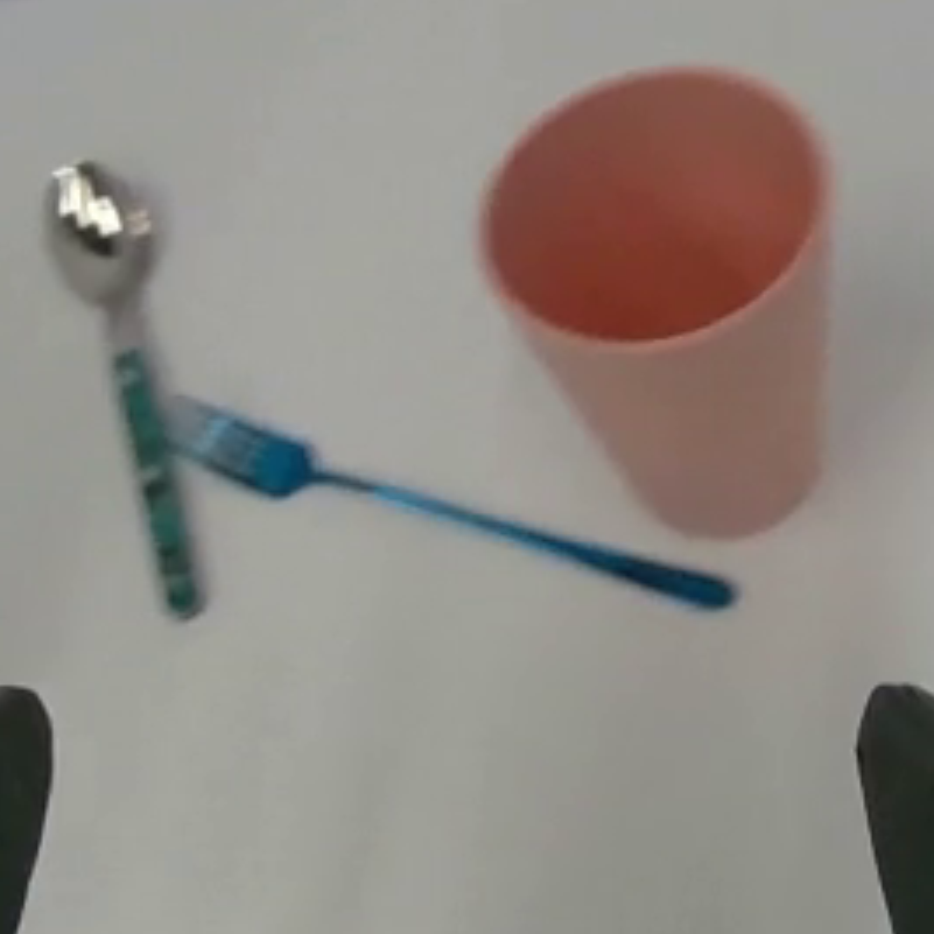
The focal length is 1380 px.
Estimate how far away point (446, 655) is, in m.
0.430
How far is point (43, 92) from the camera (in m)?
0.619
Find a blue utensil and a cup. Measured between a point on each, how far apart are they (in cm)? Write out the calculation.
Blue utensil: pixel (271, 463), depth: about 48.3 cm
Cup: pixel (652, 232), depth: about 37.4 cm
Offset across the image: about 13.4 cm
Depth offset = 48.3 - 37.4 = 10.9 cm
Straight-line distance = sqrt(offset across the image^2 + depth offset^2) = sqrt(13.4^2 + 10.9^2) = 17.3 cm
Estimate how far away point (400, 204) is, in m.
0.525
